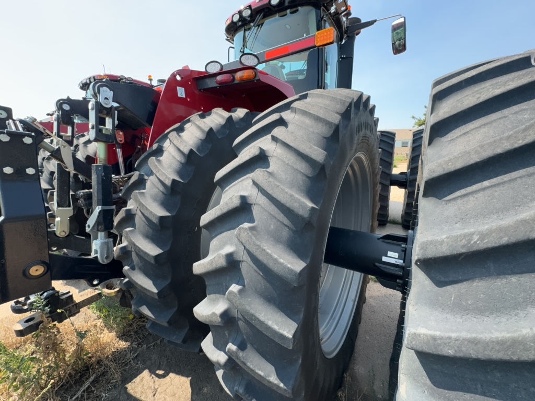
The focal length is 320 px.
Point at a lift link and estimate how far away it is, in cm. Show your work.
Location: (102, 172)
Opposite edges: (100, 82), (103, 263)
Size in the image = √((103 - 100)² + (263 - 82)²) = 181 px
Actual size ≈ 90.6 cm
Distance from the camera = focal length × actual size / size in the image = 320 × 90.6 / 181 = 160.2 cm
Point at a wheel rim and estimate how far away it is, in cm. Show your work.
Location: (340, 278)
Opposite edges: (327, 356), (362, 153)
Size in the image = √((362 - 327)² + (356 - 153)²) = 206 px
Actual size ≈ 132.8 cm
Distance from the camera = focal length × actual size / size in the image = 320 × 132.8 / 206 = 206.3 cm
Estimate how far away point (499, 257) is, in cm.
83.7
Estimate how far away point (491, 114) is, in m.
1.024
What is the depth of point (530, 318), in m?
0.782
